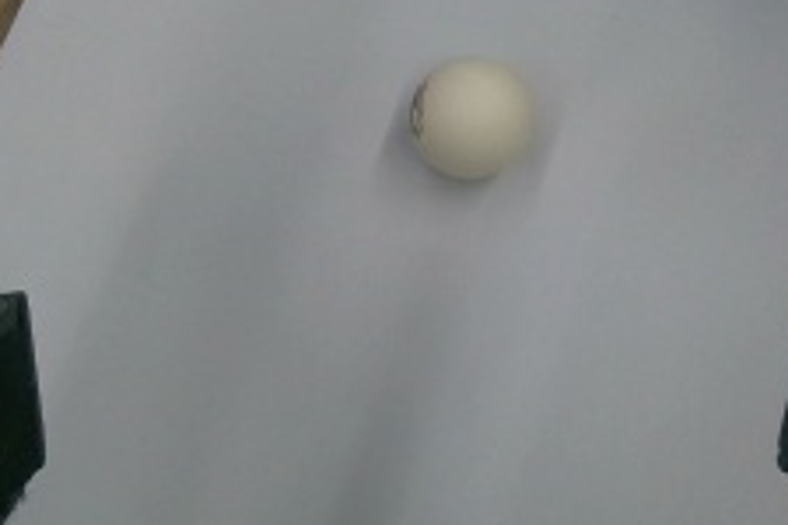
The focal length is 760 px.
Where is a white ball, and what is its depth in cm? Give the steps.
Location: (471, 110)
Edges: (411, 119), (530, 119)
Apparent span = 530 - 411 = 119 px
Physical span ≈ 3.8 cm
Distance = focal length · physical span / apparent span = 760 · 3.8 / 119 = 24.3 cm
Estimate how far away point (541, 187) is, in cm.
26.7
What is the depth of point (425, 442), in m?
0.25
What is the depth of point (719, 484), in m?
0.23
